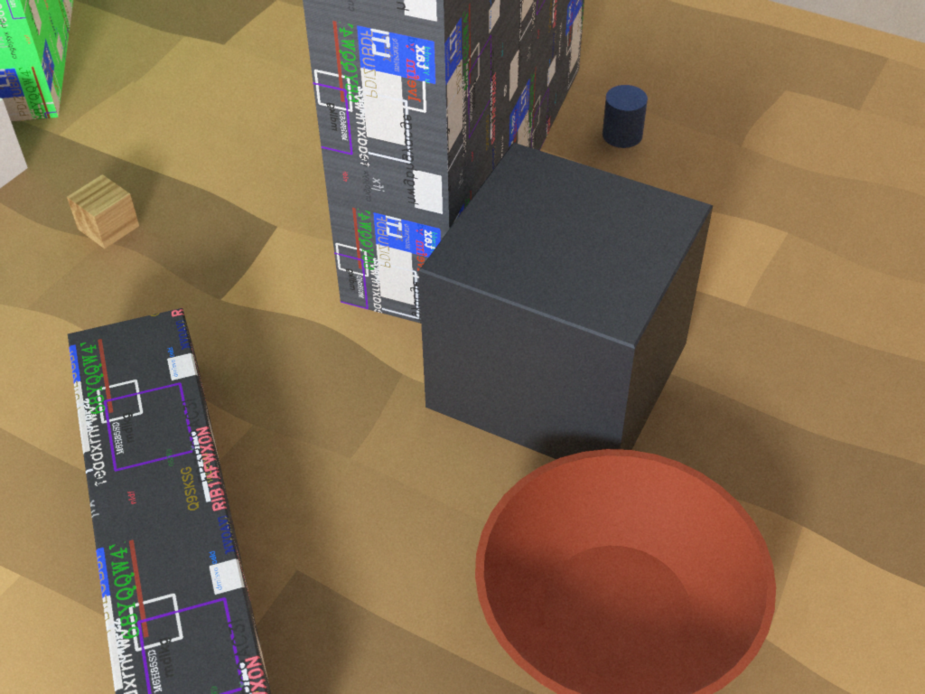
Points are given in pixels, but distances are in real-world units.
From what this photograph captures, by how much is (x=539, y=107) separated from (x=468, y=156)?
11.3 centimetres

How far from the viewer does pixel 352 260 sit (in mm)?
521

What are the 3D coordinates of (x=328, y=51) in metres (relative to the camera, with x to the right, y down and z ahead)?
(-0.048, -0.107, 0.440)

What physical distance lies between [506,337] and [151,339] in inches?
5.69

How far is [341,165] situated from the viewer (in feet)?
1.58

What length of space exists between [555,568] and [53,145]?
34.7cm

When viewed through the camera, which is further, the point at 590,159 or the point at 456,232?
the point at 590,159

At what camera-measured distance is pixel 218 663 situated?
39.3 cm

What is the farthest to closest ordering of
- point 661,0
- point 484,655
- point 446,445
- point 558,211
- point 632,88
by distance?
point 661,0 → point 632,88 → point 446,445 → point 558,211 → point 484,655

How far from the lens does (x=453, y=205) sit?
48.3cm

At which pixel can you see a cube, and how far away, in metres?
(103,211), 0.557 metres

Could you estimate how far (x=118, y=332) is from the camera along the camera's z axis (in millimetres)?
487

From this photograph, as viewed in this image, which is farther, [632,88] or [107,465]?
[632,88]

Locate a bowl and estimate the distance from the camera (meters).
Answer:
(625, 576), 0.448 meters

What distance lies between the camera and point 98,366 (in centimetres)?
47.5

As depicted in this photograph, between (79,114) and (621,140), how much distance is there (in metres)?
0.28

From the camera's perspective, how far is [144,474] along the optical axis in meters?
0.44

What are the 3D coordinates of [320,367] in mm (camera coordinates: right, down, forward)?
(-61, 9, 521)

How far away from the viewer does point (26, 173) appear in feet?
1.98
